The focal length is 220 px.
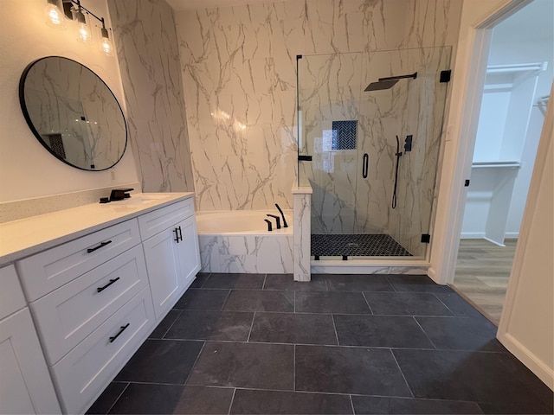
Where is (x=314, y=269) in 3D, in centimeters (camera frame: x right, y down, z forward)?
(40, 65, 232)

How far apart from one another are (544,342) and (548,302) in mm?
230

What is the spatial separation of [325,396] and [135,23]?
3400 millimetres

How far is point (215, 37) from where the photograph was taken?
2.91 metres

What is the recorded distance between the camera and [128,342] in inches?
52.1

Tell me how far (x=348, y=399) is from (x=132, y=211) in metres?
1.60

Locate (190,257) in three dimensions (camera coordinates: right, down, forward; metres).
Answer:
(-0.82, 0.47, 2.10)

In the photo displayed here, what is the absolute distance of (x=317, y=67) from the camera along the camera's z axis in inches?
112

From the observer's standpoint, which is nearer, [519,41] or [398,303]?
[398,303]

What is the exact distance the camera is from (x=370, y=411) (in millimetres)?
1064

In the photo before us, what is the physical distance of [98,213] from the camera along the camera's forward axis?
54.2 inches

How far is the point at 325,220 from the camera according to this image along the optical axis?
3.35 m

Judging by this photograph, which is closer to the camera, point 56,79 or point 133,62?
point 56,79

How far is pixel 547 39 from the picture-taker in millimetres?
2531

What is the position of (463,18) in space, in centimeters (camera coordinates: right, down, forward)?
(144, -146, 171)

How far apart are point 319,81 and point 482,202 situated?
9.09 ft

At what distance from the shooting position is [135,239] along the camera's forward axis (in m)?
1.38

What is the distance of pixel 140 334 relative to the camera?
4.70ft

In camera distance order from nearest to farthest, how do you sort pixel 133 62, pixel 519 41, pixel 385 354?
pixel 385 354 < pixel 133 62 < pixel 519 41

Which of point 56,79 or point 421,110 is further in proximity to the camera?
point 421,110

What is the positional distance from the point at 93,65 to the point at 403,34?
3.41 metres

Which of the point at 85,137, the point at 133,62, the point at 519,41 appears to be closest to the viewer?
the point at 85,137

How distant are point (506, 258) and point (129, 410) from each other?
368 cm
